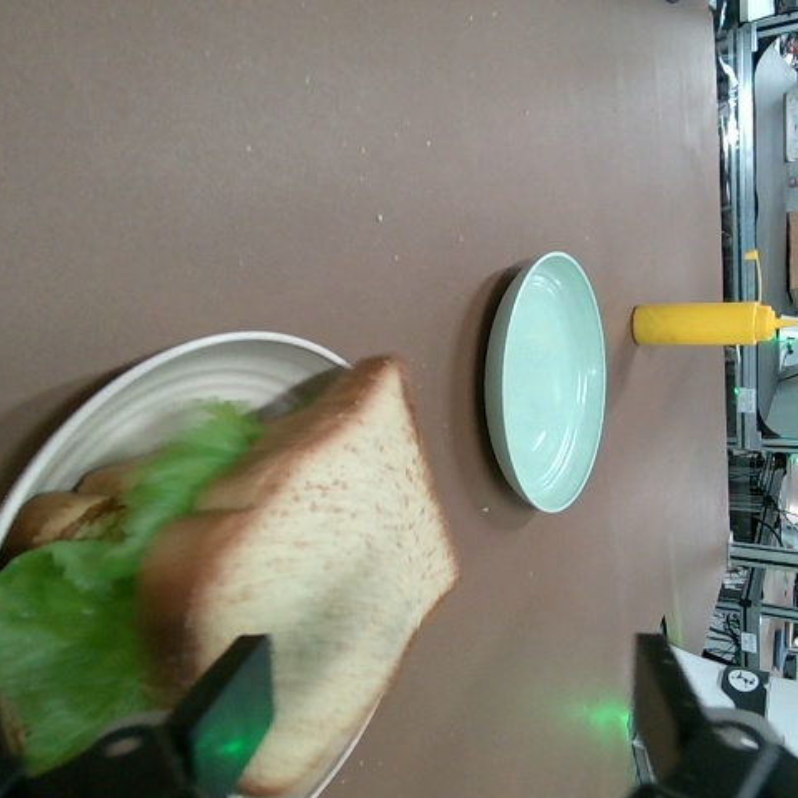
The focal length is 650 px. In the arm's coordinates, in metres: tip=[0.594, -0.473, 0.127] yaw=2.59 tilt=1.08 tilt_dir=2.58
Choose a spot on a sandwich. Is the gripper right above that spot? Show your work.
Sandwich: pixel (273, 567)
Going straight down, the gripper lands at: (278, 605)
Offset right in the image ≈ -0.001 m
Offset up in the image ≈ 0.013 m
Image right, in the arm's axes = (cos(yaw), sin(yaw)) = (cos(2.59), sin(2.59)) = (-0.852, 0.524)
Image up, in the arm's axes = (-sin(yaw), cos(yaw)) = (-0.524, -0.852)
Move = offset right × image right + offset up × image up = -0.001 × (-0.852, 0.524) + 0.013 × (-0.524, -0.852) = (-0.006, -0.012) m
New position = tip + move = (0.594, -0.473) + (-0.006, -0.012) = (0.588, -0.485) m
Length of the move = √((-0.006)² + (-0.012)²) = 0.013 m
Lined up (within 0.02 m)? 0.013 < 0.02, so yes
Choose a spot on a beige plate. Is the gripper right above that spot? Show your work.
Beige plate: pixel (140, 374)
Going straight down, the gripper lands at: (278, 605)
Offset right in the image ≈ -0.004 m
Offset up in the image ≈ 0.070 m
Image right, in the arm's axes = (cos(yaw), sin(yaw)) = (cos(2.59), sin(2.59)) = (-0.852, 0.524)
Image up, in the arm's axes = (-sin(yaw), cos(yaw)) = (-0.524, -0.852)
Move = offset right × image right + offset up × image up = -0.004 × (-0.852, 0.524) + 0.070 × (-0.524, -0.852) = (-0.033, -0.062) m
New position = tip + move = (0.594, -0.473) + (-0.033, -0.062) = (0.561, -0.535) m
Length of the move = √((-0.033)² + (-0.062)²) = 0.070 m
Lined up (within 0.02 m)? 0.070 ≥ 0.02, so no
